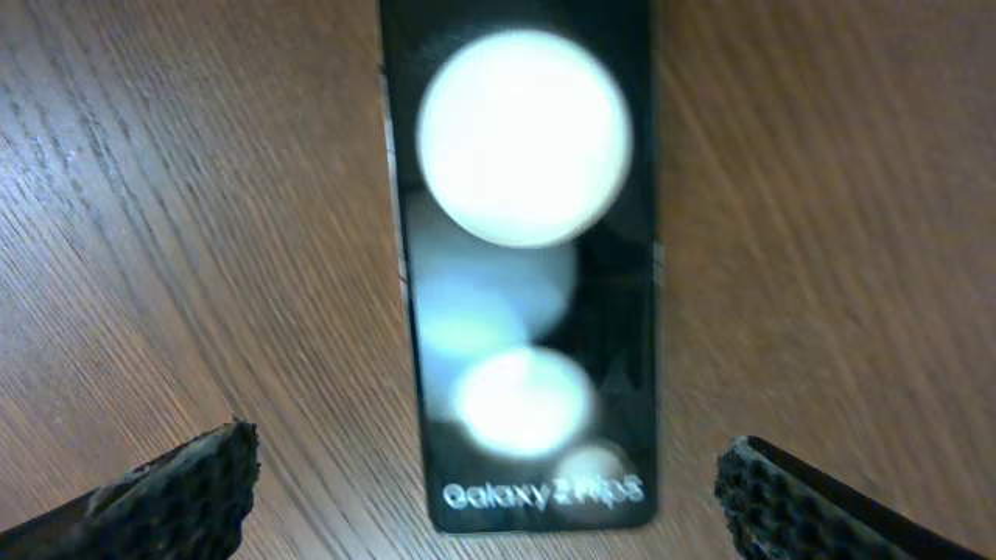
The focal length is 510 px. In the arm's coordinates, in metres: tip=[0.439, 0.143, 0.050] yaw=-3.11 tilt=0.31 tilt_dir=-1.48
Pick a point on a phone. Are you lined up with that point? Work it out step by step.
Phone: at (520, 84)
Going straight down, the gripper lands at: (499, 366)
Offset right in the picture: about 0.005 m
Offset up in the picture: about 0.081 m
Picture right, in the arm's axes = (cos(yaw), sin(yaw)) = (cos(-3.11), sin(-3.11)) = (-1.000, -0.032)
Picture up, in the arm's axes = (-sin(yaw), cos(yaw)) = (0.032, -1.000)
Move = offset right * picture right + offset up * picture up = 0.005 * (-1.000, -0.032) + 0.081 * (0.032, -1.000) = (-0.002, -0.081) m
Goal = tip + move = (0.439, 0.143) + (-0.002, -0.081) = (0.437, 0.062) m
Length of the move = sqrt((-0.002)^2 + (-0.081)^2) = 0.081 m
Lined up (within 0.02 m)? 0.081 >= 0.02, so no
